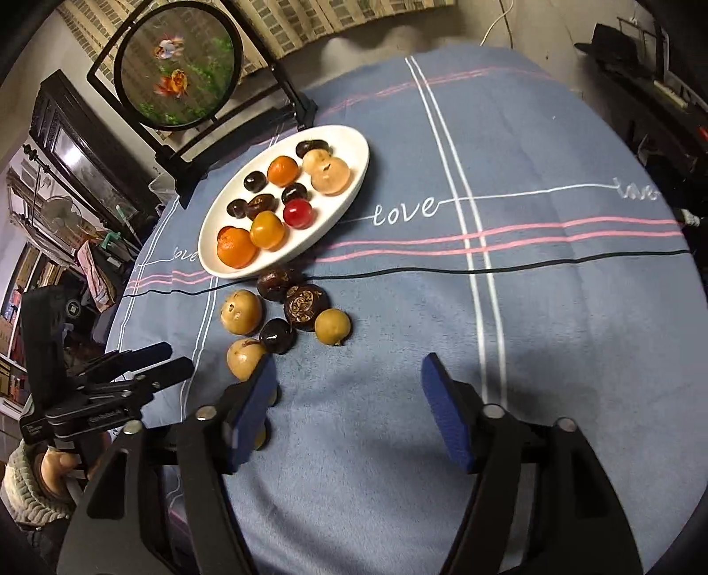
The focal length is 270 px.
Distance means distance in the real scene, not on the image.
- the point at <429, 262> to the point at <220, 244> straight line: 8.8 inches
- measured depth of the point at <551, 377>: 5.1 inches
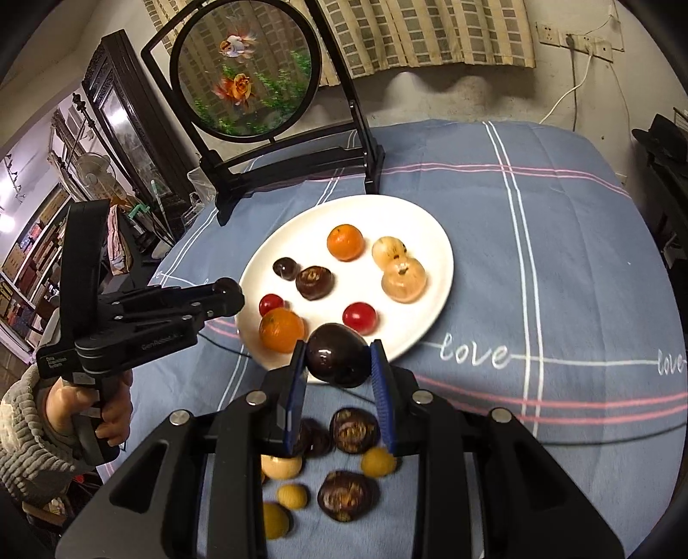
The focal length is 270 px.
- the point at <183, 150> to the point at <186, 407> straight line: 64.3 inches
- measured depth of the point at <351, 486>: 6.3 inches
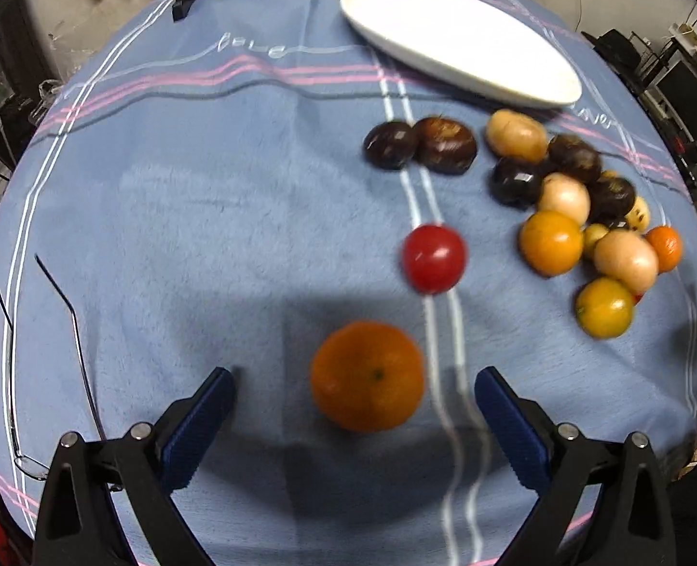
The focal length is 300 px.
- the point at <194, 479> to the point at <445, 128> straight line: 9.0 inches
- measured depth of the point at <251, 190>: 5.8 inches
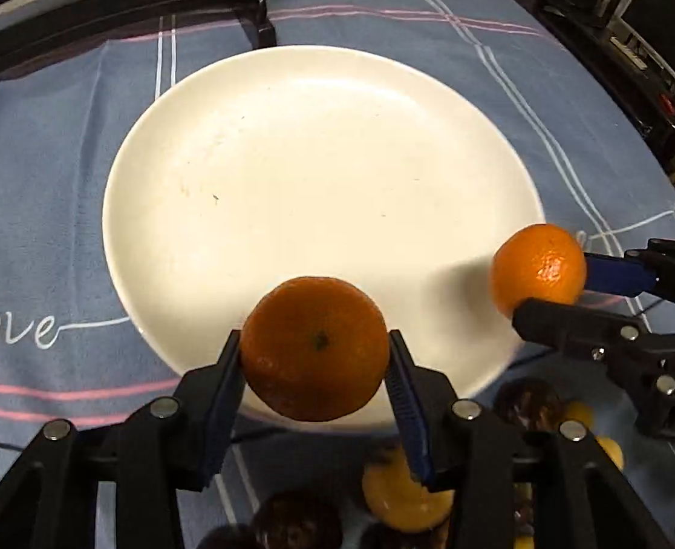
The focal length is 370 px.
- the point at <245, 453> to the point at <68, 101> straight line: 11.5 inches
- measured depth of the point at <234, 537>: 5.2 inches
